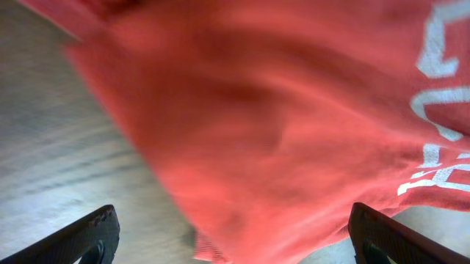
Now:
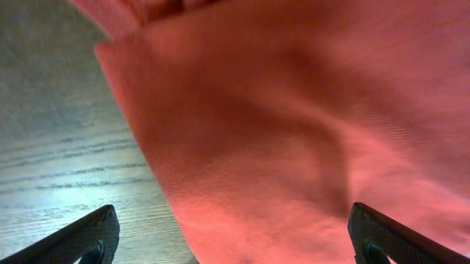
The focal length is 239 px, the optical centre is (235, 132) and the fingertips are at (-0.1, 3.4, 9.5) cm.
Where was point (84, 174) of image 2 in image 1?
[71, 171]
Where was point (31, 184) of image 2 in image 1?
[21, 190]
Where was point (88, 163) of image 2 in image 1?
[73, 160]
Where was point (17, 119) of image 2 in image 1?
out of view
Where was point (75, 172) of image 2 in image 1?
[62, 171]
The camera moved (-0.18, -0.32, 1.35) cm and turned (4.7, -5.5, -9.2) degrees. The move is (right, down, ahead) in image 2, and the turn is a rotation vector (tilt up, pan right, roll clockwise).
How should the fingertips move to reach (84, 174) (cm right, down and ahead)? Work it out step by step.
In image 1: (71, 171)
Lens distortion: small
Corrected for the turn = (71, 171) rotated by (-4.7, 5.5, 9.2) degrees = (96, 165)
Disparity in x = 96 − 84 = 12 px
Pixels from centre = 96 − 235 = -139 px
Depth = (focal length × move right − pixels from centre × move ahead) / disparity = (239 × (-0.18) − (-139) × 1.35) / 12 = (-43.02 − (-187.65)) / 12 = 144.63 / 12 = 12.1 cm
Right of the camera = (x − centre x) × depth / focal length = (84 − 235) × 12.1 / 239 = -7.6 cm
Down from the camera = (y − centre y) × depth / focal length = (174 − 132) × 12.1 / 239 = 2.1 cm
From the fingertips = (right, down, depth) − fingertips = (-7.6, 2.1, 12.1) − (-0.1, 3.4, 9.5) = (-7.5, -1.3, 2.6) cm
Is that point where the fingertips would close? no
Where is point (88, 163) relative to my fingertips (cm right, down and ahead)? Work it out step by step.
In image 1: (73, 160)
Lens distortion: small
Corrected for the turn = (73, 160) rotated by (-4.7, 5.5, 9.2) degrees = (100, 154)
Disparity in x = 100 − 88 = 12 px
Pixels from centre = 100 − 235 = -135 px
Depth = (focal length × move right − pixels from centre × move ahead) / disparity = (239 × (-0.18) − (-135) × 1.35) / 12 = (-43.02 − (-182.25)) / 12 = 139.23 / 12 = 11.6 cm
Right of the camera = (x − centre x) × depth / focal length = (88 − 235) × 11.6 / 239 = -7.1 cm
Down from the camera = (y − centre y) × depth / focal length = (163 − 132) × 11.6 / 239 = 1.5 cm
From the fingertips = (right, down, depth) − fingertips = (-7.1, 1.5, 11.6) − (-0.1, 3.4, 9.5) = (-7.0, -1.9, 2.1) cm
Is that point where the fingertips would close? no
